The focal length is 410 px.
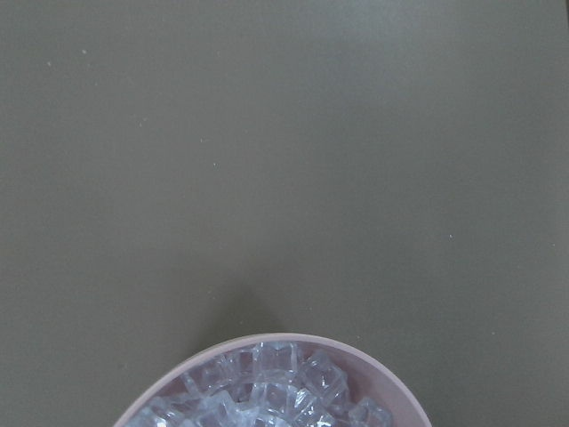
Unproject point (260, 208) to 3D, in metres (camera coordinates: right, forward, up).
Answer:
(-0.019, 0.317, 0.006)

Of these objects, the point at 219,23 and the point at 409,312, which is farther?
the point at 409,312

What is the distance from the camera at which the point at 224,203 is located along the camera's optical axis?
310mm

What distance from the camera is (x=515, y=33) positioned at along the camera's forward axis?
38.8 cm

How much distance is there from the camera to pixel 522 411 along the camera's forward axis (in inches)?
14.27

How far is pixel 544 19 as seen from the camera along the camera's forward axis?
1.308 feet

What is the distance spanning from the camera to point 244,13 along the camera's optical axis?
1.065ft

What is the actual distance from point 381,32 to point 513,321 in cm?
27.8

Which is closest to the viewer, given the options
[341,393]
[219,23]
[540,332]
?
[341,393]

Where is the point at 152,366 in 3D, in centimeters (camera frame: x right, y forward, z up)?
(-9.3, 29.0, -10.6)

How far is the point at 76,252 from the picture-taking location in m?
0.284

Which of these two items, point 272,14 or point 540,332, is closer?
point 272,14

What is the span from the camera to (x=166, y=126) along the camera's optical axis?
0.304 meters

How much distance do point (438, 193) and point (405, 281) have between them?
8.1cm

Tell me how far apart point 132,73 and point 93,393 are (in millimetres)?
226

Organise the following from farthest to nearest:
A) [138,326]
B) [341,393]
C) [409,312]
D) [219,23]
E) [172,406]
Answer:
[409,312] > [219,23] > [138,326] > [341,393] > [172,406]

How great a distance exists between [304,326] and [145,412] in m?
0.132

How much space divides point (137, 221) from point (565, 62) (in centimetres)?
42.3

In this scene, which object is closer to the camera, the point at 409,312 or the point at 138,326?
the point at 138,326

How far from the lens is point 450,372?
0.347m

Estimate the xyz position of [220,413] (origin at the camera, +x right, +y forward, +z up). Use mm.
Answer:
(-39, 246, -118)

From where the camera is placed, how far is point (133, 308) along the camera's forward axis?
29.0 centimetres

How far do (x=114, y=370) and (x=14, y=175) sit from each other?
148 mm
